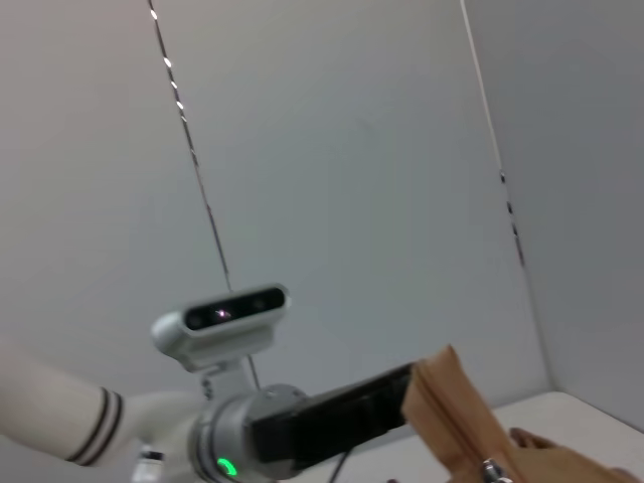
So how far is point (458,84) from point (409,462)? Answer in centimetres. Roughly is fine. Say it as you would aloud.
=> fifty-one centimetres
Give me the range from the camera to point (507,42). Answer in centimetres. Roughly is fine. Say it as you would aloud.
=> seventy-seven centimetres
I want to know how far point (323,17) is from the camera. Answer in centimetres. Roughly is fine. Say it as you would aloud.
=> eighty-one centimetres
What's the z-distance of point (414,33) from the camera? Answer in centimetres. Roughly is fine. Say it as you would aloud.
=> eighty-three centimetres
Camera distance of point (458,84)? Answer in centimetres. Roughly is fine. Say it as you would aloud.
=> eighty-four centimetres
